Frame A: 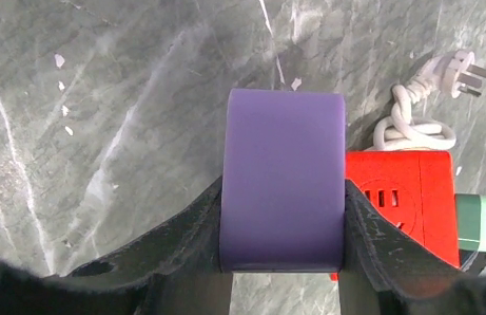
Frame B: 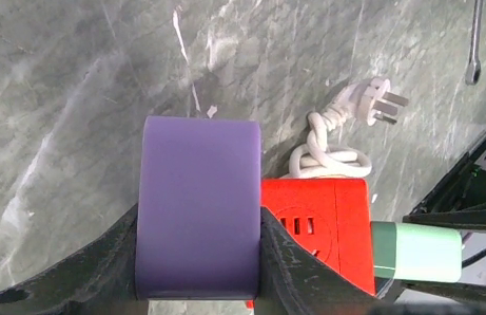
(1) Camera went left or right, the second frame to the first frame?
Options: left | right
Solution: left
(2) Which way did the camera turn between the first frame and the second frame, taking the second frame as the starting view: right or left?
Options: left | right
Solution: left
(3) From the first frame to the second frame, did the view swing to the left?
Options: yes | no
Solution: no
